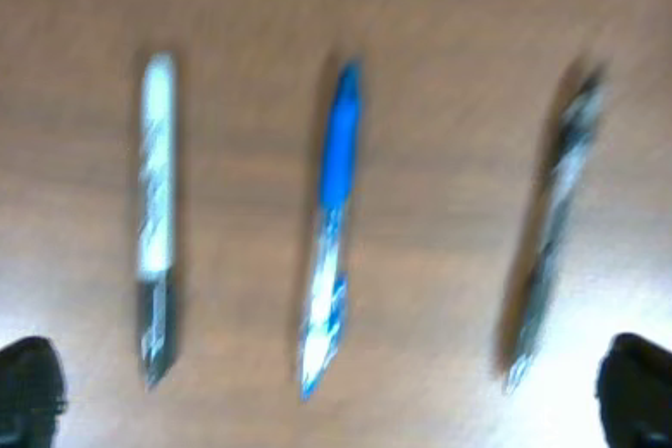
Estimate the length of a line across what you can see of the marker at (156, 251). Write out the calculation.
Physical size: about 14.1 cm
Opposite edges: (156, 56), (156, 385)
Size in pixels = 385 - 56 = 329 px
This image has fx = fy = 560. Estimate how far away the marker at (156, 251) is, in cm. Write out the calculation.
Depth = focal length * physical size / size in pixels = 560 * 14.1 / 329 = 24.0 cm
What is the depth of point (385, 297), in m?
0.245
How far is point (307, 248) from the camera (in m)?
0.239
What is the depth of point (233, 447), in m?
0.253
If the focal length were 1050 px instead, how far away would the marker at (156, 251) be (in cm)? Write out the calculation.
Depth = focal length * physical size / size in pixels = 1050 * 14.1 / 329 = 45.0 cm
